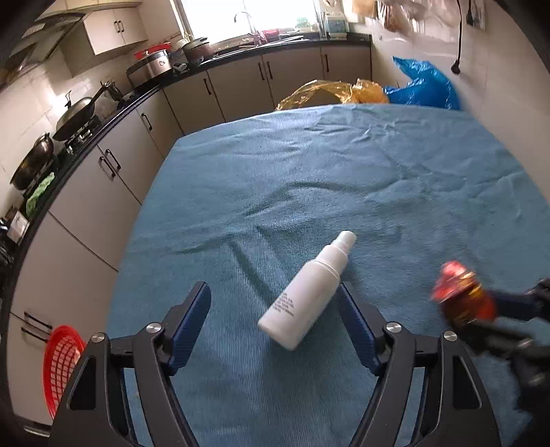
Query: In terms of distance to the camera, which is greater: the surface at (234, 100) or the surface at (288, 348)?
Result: surface at (234, 100)
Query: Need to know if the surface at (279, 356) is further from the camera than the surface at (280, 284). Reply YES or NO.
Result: NO.
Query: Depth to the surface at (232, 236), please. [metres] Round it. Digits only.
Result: 0.20
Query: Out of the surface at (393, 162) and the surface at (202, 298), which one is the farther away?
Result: surface at (393, 162)
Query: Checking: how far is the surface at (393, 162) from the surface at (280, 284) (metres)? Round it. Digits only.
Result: 0.20
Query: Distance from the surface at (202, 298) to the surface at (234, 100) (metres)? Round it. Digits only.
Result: 1.47
